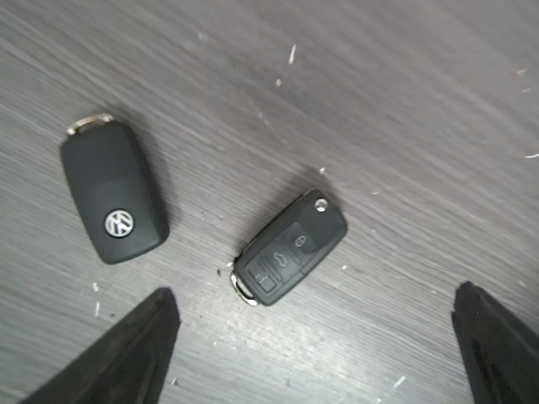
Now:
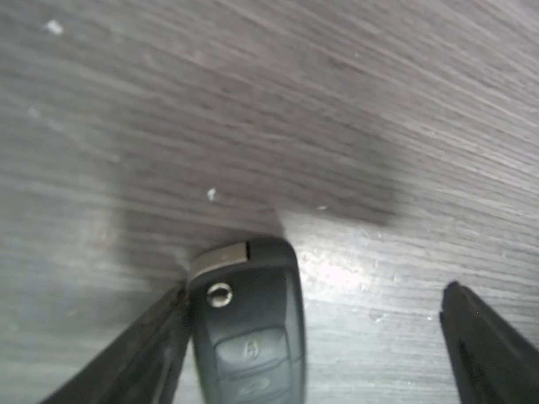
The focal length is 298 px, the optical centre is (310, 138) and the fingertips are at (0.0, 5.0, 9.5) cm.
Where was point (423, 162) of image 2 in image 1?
[434, 179]
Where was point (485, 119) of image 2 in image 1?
[470, 163]
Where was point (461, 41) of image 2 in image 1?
[456, 117]
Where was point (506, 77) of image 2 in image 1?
[481, 141]
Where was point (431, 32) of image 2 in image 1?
[439, 110]
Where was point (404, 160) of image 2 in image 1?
[422, 176]
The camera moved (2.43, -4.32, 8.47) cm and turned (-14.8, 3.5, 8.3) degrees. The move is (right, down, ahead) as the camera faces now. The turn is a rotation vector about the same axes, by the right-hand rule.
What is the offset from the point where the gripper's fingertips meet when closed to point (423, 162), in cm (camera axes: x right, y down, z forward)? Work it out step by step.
Same point in image 1: (434, 179)
Lens distortion: small
Corrected for the turn = (434, 179) rotated by (14.8, -3.5, -8.3) degrees = (413, 85)
Disparity in y = 85 - 162 = -77 px
Pixels from centre = 85 - 138 = -53 px
Depth = (focal length * move down - pixels from centre * move ahead) / disparity = (298 * (-4.32) - (-53) * 8.47) / (-77) = (-1287.36 - (-448.91)) / (-77) = -838.45 / (-77) = 10.9 cm
Right of the camera = (x - centre x) * depth / focal length = (423 - 310) * 10.9 / 298 = 4.1 cm
Down from the camera = (y - centre y) * depth / focal length = (162 - 138) * 10.9 / 298 = 0.9 cm
From the fingertips = (right, down, depth) - fingertips = (4.1, 0.9, 10.9) - (0.0, 5.0, 9.5) = (4.1, -4.1, 1.4) cm
Between the fingers? no
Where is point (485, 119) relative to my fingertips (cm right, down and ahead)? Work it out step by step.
Same point in image 1: (470, 163)
Lens distortion: small, but non-square pixels can throw off triangulation
Estimated depth: about 11.1 cm
Right of the camera = (x - centre x) * depth / focal length = (485 - 310) * 11.1 / 298 = 6.5 cm
Down from the camera = (y - centre y) * depth / focal length = (119 - 138) * 11.1 / 298 = -0.7 cm
From the fingertips = (right, down, depth) - fingertips = (6.5, -0.7, 11.1) - (0.0, 5.0, 9.5) = (6.5, -5.7, 1.6) cm
Between the fingers? no
